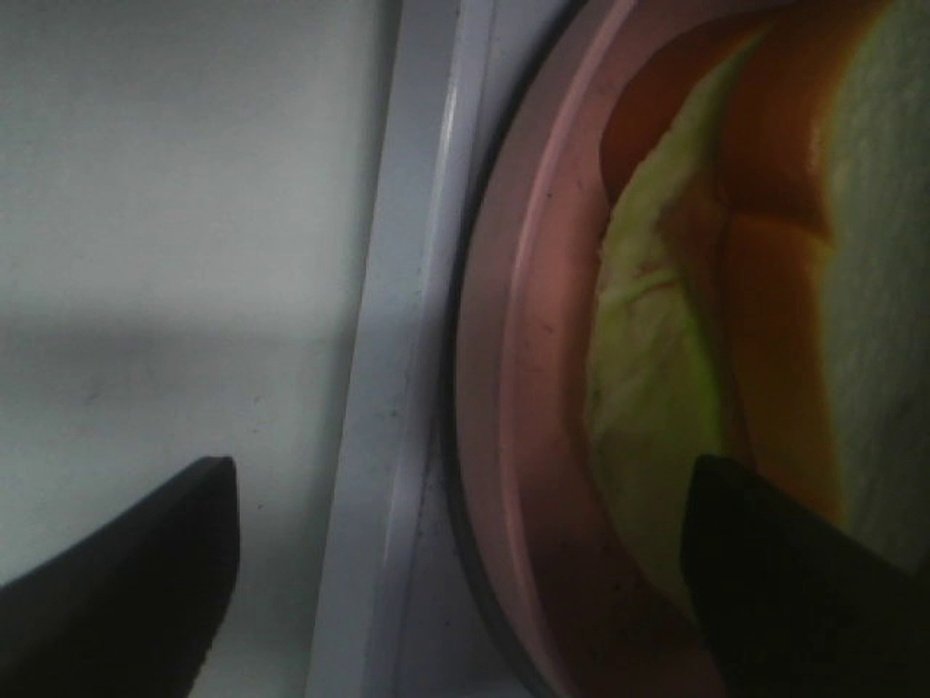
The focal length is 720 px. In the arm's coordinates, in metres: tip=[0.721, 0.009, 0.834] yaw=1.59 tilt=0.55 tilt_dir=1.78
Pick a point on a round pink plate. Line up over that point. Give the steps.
Round pink plate: pixel (599, 633)
Where the gripper would land: (289, 366)
Error right in the image ≈ 0.047 m
Error up in the image ≈ -0.053 m
Image right, in the arm's axes = (cos(yaw), sin(yaw)) = (cos(1.59), sin(1.59)) = (-0.019, 1.000)
Image up, in the arm's axes = (-sin(yaw), cos(yaw)) = (-1.000, -0.019)
Move = error right · image right + error up · image up = 0.047 · (-0.019, 1.000) + (-0.053) · (-1.000, -0.019) = (0.052, 0.048) m
Target = tip + move = (0.721, 0.009) + (0.052, 0.048) = (0.773, 0.057) m
Distance to move = √(0.052² + 0.048²) = 0.071 m
Already lined up (within 0.02 m)? 0.071 ≥ 0.02, so no
